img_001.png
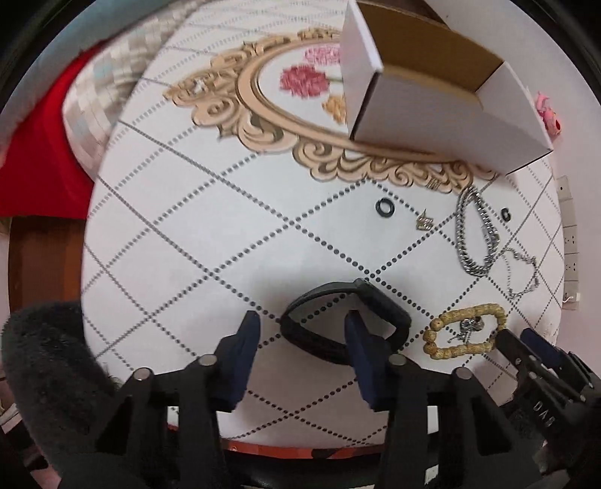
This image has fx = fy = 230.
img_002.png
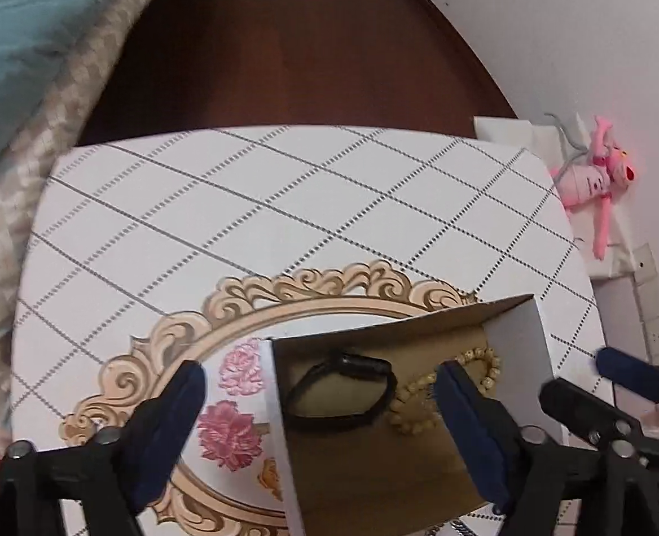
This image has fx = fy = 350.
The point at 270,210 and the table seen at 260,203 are 0.011 meters apart.
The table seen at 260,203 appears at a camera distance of 0.274 meters.
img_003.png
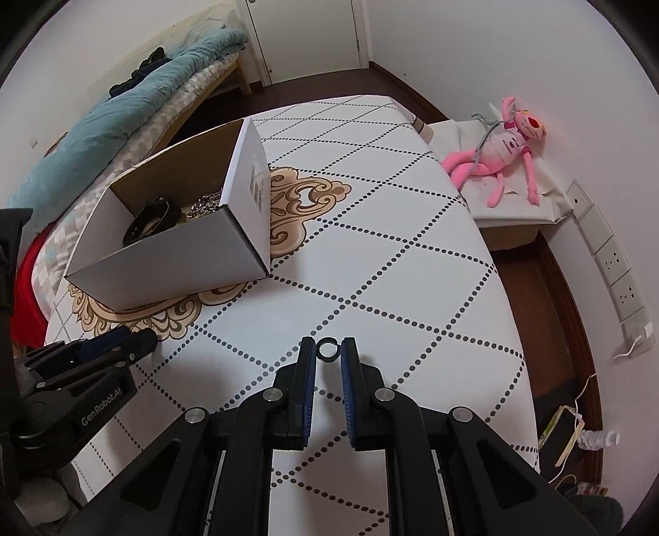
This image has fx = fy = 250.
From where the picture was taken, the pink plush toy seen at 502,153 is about 0.483 meters away.
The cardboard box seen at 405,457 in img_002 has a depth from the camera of 0.215 meters.
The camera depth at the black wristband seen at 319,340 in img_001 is 0.132 meters.
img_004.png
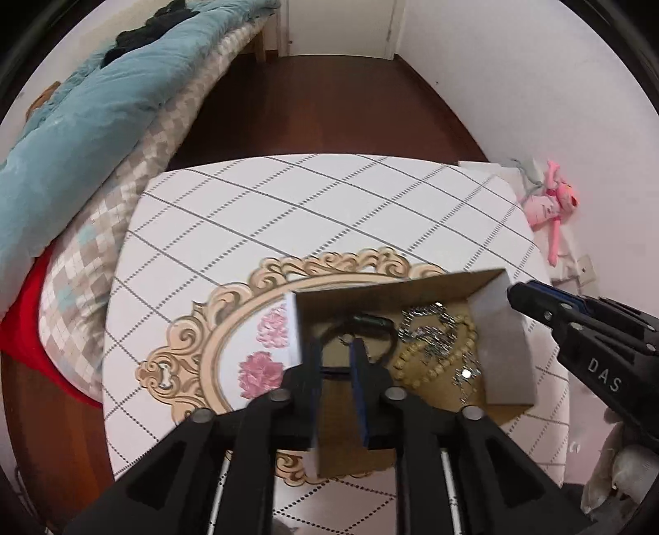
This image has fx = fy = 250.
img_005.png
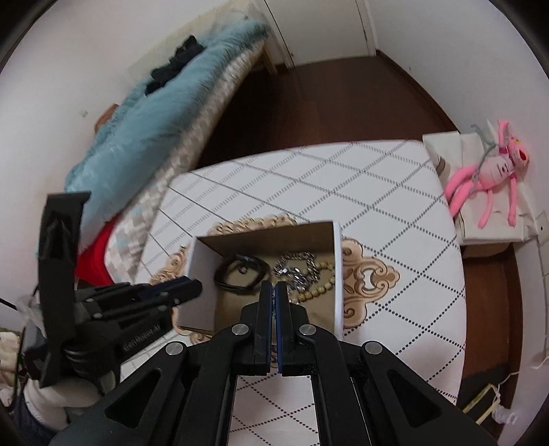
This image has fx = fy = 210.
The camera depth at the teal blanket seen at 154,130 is 0.460 meters.
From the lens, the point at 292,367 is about 0.065 meters away.
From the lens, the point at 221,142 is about 1.292 meters away.
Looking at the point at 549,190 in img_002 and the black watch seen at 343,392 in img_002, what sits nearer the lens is the black watch seen at 343,392 in img_002.
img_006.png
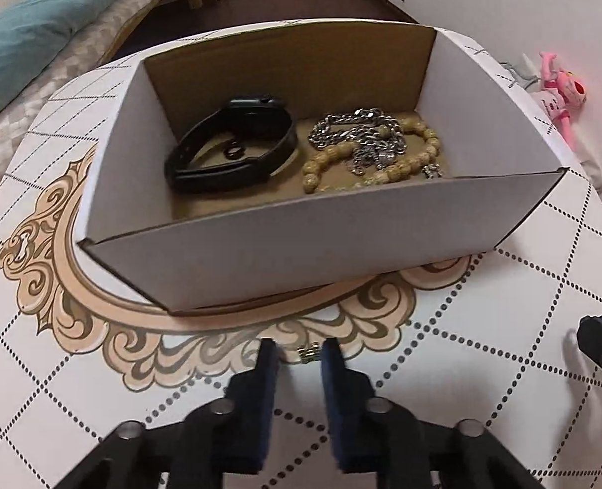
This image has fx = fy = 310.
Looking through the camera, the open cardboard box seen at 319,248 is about 0.104 meters away.
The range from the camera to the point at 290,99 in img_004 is 1.075 meters.
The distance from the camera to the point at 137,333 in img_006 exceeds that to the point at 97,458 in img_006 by 0.081 meters.
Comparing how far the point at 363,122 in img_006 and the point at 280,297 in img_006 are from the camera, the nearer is the point at 280,297 in img_006.
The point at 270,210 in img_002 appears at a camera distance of 0.273 meters.
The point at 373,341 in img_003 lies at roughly 0.143 meters from the camera.
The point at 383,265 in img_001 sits 0.146 meters from the camera.
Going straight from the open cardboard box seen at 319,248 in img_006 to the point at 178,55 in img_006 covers 0.128 meters.
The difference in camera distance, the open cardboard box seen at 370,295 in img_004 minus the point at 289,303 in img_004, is 0.025 meters.
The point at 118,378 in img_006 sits 0.118 meters from the camera.
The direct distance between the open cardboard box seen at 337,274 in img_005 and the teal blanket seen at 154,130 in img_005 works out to 0.568 meters.
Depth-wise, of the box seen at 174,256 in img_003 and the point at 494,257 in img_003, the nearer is the box seen at 174,256 in img_003.
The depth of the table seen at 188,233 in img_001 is 0.143 meters.
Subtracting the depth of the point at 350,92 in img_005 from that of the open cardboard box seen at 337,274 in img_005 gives -0.951 meters.
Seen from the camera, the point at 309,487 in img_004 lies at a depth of 0.161 meters.
